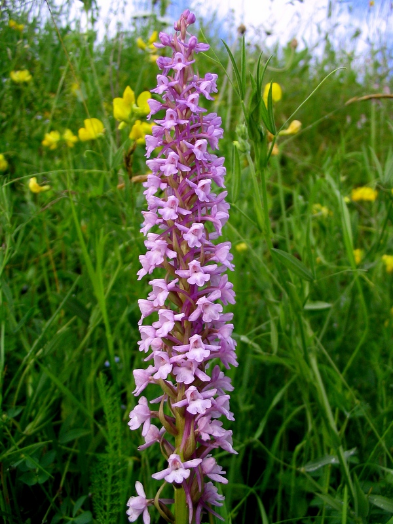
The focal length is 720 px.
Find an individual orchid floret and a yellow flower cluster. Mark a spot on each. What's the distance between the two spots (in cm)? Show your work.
Individual orchid floret: pixel (177, 469), depth ≈ 17.7 cm
Yellow flower cluster: pixel (133, 112), depth ≈ 26.5 cm
Difference in the image plane ≈ 10.8 cm
Depth difference = 26.5 − 17.7 = 8.8 cm
Total distance = √(difference in the image plane² + depth difference²) = √(10.8² + 8.8²) = 13.9 cm
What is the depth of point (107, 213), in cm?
26.8
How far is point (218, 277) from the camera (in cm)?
18.8
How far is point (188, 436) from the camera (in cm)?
18.0
